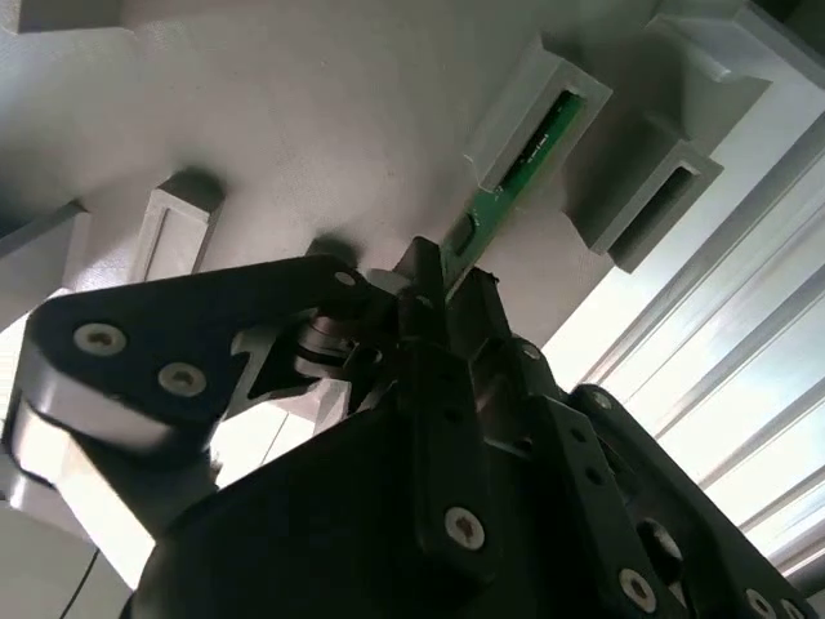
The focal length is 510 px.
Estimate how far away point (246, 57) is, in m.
0.139
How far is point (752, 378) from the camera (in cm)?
19.7
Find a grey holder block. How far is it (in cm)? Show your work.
Location: (184, 206)
Edges: (143, 221), (208, 240)
Span in pixels = sqrt((208 - 143)^2 + (240 - 221)^2) = 68 px
True span: about 1.9 cm
Distance from the camera = focal length * true span / span in pixels = 510 * 1.9 / 68 = 14.2 cm
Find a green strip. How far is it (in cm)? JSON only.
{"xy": [473, 231], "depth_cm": 14.8}
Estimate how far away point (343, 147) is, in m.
0.151
